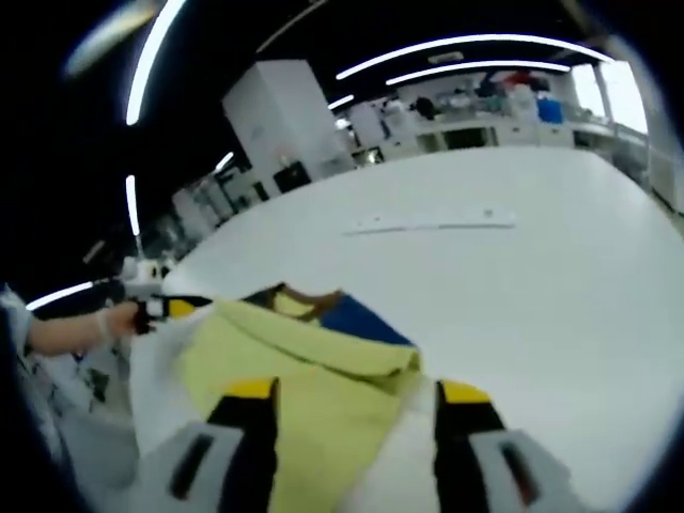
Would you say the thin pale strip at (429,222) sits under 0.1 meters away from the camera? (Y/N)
N
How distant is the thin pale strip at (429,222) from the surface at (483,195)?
0.141 meters
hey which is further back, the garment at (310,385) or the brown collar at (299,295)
The brown collar
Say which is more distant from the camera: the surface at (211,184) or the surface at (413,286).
The surface at (211,184)
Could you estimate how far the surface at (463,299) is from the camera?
0.200 meters
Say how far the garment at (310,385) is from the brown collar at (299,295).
0.146 meters
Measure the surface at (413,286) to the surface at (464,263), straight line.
0.068 meters
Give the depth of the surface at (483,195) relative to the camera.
0.349 meters
